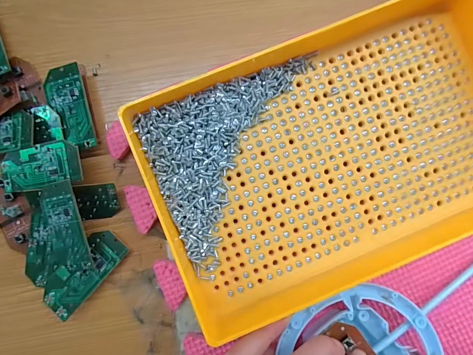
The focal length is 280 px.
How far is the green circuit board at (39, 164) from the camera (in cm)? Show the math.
Edge pixels: (0, 175), (68, 164)
True size ≈ 4.6 cm
Size in pixels = √((68 − 0)² + (175 − 164)²) = 69 px
Distance = focal length × true size ÷ size in pixels = 280 × 4.6 ÷ 69 = 18.7 cm
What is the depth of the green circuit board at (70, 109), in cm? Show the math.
Edge pixels: (61, 66), (80, 150)
True size ≈ 6.0 cm
Size in pixels = √((80 − 61)² + (150 − 66)²) = 86 px
Distance = focal length × true size ÷ size in pixels = 280 × 6.0 ÷ 86 = 19.5 cm
